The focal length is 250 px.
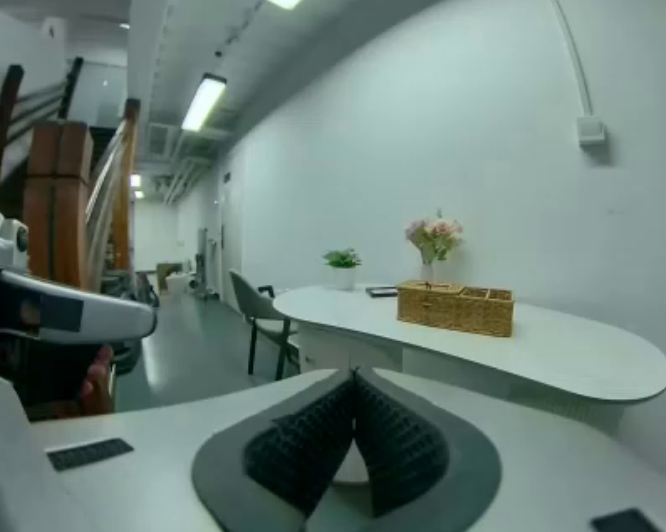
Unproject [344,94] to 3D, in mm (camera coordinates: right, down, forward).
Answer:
(60, -1107, 1440)

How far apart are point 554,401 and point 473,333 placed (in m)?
0.26

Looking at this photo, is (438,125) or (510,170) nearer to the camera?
(510,170)

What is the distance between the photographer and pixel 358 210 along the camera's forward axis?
1413 millimetres

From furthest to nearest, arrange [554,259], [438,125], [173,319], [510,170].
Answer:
[173,319], [438,125], [510,170], [554,259]

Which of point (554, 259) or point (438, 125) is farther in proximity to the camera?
point (438, 125)

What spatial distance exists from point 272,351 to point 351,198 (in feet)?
5.19

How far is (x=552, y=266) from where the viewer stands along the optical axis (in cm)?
69.4

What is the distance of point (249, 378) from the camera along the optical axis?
1819 mm

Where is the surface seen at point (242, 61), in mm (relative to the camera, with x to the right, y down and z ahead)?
(-927, -1962, 1985)

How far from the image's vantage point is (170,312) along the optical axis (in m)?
3.24

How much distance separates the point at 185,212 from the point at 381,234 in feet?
15.70

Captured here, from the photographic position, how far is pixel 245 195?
2.82 metres

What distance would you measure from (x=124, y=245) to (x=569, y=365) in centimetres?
325.2

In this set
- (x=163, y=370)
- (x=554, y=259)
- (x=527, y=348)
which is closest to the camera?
(x=527, y=348)

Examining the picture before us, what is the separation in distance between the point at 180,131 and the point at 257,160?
1721 millimetres

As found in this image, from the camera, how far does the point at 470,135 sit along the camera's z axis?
869 mm

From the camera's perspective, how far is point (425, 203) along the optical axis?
1.07 metres

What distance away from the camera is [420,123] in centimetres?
104.6

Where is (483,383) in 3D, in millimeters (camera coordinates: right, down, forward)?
(304, 248, 452)

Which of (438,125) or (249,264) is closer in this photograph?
(438,125)

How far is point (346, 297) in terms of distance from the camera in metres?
0.98

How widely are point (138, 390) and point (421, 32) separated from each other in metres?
2.81
